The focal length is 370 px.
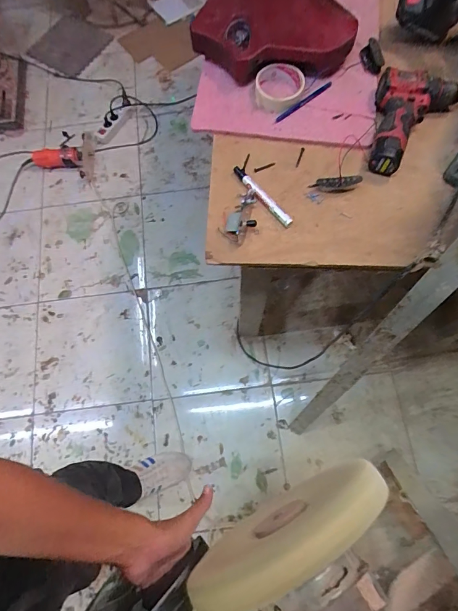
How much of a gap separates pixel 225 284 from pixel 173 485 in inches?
26.56

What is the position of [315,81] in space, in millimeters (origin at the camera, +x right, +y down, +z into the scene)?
(160, -413, 687)

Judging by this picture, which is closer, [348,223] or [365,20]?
[348,223]

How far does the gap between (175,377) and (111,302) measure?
0.357 metres

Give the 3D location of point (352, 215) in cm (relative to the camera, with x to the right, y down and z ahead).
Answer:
(20.6, -15.0, 61.9)

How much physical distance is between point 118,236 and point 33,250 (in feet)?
1.044

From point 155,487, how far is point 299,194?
0.925 metres

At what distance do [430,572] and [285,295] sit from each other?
862 mm

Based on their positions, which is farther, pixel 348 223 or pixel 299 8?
pixel 299 8

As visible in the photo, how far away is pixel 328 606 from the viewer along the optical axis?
15.70 inches

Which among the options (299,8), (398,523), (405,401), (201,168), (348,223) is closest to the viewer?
(348,223)

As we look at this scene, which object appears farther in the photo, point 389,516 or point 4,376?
point 4,376

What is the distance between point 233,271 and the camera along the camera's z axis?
1.353 metres

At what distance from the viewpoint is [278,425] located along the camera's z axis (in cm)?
118.4

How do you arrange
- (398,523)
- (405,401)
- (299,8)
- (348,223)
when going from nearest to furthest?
1. (348,223)
2. (299,8)
3. (398,523)
4. (405,401)

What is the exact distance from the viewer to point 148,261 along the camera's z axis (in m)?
1.380

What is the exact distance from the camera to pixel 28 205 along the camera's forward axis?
1452 millimetres

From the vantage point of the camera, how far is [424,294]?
0.558m

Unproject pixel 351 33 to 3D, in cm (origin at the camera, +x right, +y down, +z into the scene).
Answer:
(21.9, -48.5, 66.6)

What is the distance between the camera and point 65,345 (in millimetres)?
1298

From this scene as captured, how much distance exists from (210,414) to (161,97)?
137.2 cm

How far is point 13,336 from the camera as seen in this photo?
130.4cm

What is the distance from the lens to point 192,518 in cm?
48.4
